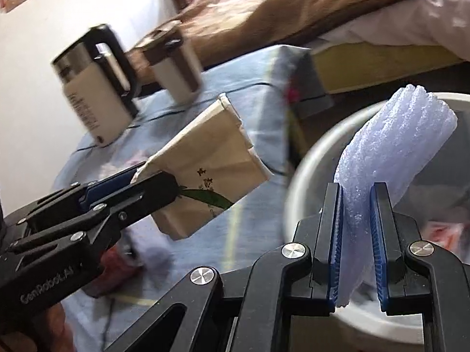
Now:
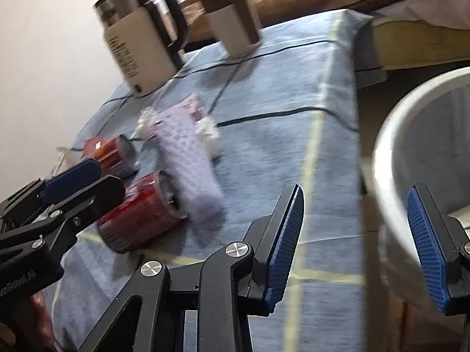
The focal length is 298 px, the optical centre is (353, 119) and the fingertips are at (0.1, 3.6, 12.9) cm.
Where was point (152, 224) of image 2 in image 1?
[116, 273]
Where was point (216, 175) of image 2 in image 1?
[164, 226]
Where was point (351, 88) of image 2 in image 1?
[283, 129]
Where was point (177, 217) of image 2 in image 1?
[135, 265]
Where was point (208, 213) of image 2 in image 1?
[159, 261]
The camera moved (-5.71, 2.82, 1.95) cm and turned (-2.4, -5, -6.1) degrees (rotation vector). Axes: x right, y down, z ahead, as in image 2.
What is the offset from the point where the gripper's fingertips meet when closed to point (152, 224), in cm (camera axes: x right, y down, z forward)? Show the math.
In image 1: (116, 273)
Lens distortion: too large to triangulate
Depth ≈ 19.0 cm
Right of the camera ≈ -16.3 cm
Down from the camera ≈ 8.5 cm
Offset = (right, down, depth) - fingertips = (-16.3, 8.5, 19.0) - (0.1, 3.6, 12.9) = (-16.4, 4.9, 6.1) cm
If I closed now, would that point be between the fingertips? no
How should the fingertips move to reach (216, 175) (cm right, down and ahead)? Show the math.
In image 1: (164, 226)
Lens distortion: too large to triangulate
Depth ≈ 25.7 cm
Right of the camera ≈ -12.9 cm
Down from the camera ≈ 5.3 cm
Offset = (right, down, depth) - fingertips = (-12.9, 5.3, 25.7) - (0.1, 3.6, 12.9) = (-13.0, 1.7, 12.8) cm
If I closed now, would that point be between the fingertips? no
